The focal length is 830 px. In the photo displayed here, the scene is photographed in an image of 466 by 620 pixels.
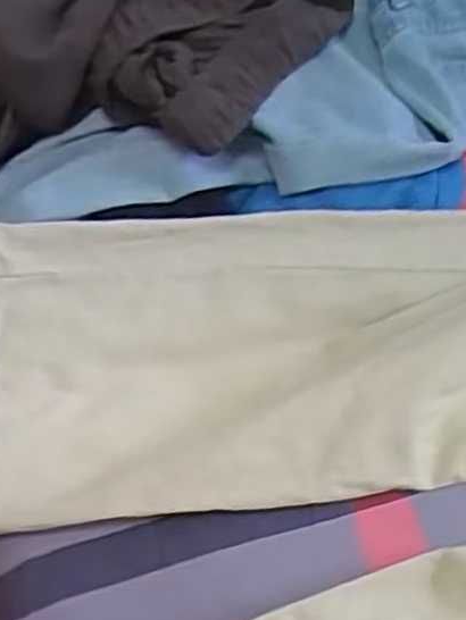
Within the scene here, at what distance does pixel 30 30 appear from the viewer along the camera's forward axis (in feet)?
2.492

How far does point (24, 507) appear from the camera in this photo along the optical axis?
620 millimetres

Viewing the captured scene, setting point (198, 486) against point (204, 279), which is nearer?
point (198, 486)

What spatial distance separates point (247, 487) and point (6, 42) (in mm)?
438

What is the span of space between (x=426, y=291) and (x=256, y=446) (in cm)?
20.0

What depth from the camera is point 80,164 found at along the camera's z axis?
75.7 centimetres

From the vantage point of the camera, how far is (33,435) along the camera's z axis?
0.655 metres

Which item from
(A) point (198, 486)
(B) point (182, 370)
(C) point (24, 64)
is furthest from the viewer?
(C) point (24, 64)

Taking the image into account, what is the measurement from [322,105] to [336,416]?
27.5 cm

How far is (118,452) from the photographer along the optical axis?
0.635m

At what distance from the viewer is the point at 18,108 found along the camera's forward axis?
2.535 feet

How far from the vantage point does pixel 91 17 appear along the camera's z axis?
2.399 feet

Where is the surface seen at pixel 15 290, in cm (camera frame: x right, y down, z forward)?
(-17.8, -1.3, 70.1)

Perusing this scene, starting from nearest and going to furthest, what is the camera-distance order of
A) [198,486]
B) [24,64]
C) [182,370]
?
1. [198,486]
2. [182,370]
3. [24,64]

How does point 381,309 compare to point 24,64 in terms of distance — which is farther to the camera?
point 24,64

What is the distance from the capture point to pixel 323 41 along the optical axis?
753 millimetres

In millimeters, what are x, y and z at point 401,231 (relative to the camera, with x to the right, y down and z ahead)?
(139, -62, 697)

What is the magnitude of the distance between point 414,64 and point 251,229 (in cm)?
21.0

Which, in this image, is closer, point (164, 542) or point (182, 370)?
point (164, 542)

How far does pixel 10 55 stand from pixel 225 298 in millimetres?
281

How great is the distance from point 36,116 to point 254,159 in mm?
196

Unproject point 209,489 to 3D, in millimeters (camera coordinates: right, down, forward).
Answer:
(-17, 133, 603)

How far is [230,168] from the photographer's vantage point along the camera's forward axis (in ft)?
2.407
